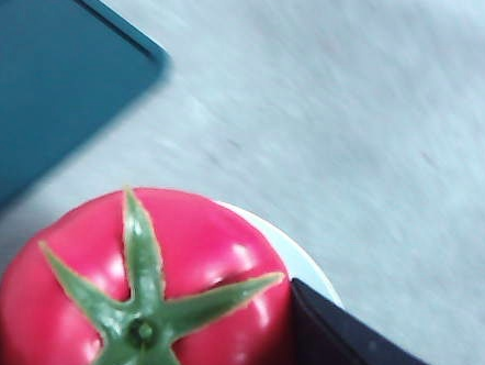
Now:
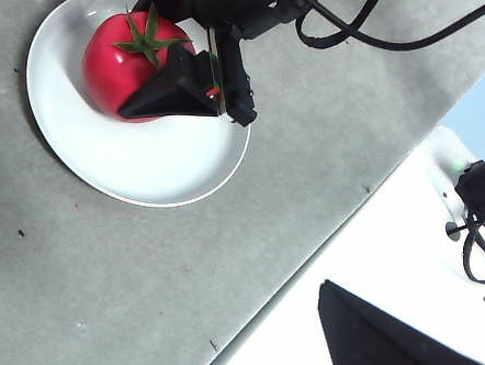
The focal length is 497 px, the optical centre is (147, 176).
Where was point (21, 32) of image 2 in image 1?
hidden
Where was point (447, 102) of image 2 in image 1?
out of view
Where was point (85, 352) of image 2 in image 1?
out of view
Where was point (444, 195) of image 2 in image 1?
out of view
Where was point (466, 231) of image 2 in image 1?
out of view
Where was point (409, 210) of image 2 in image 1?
out of view
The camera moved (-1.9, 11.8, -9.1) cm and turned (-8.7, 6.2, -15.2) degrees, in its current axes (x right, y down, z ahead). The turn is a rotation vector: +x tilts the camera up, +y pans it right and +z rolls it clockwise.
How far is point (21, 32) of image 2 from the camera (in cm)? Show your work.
Match in image 1: hidden, so can't triangulate
Estimated depth: about 38.4 cm
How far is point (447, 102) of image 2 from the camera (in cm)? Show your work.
Match in image 1: out of view, so can't triangulate
Estimated depth: about 56.1 cm
